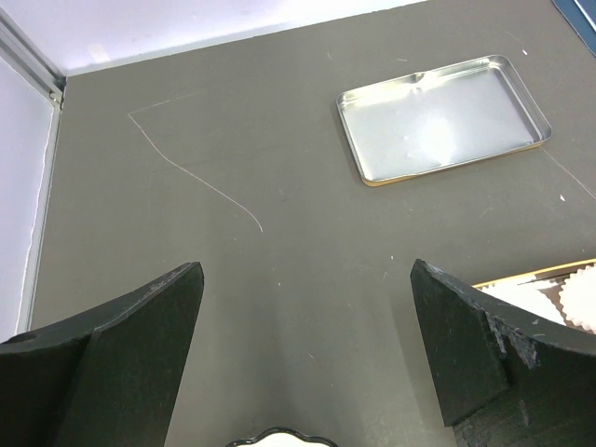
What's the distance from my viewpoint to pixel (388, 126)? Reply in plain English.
39.1 cm.
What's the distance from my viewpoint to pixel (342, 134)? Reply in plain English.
39.3 cm.
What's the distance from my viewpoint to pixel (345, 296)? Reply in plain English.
32.2 cm.
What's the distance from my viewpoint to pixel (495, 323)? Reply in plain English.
8.4 cm.
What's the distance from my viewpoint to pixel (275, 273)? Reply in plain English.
33.9 cm.
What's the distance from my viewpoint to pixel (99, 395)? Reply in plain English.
7.7 cm.
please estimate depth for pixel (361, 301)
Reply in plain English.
About 31.9 cm.
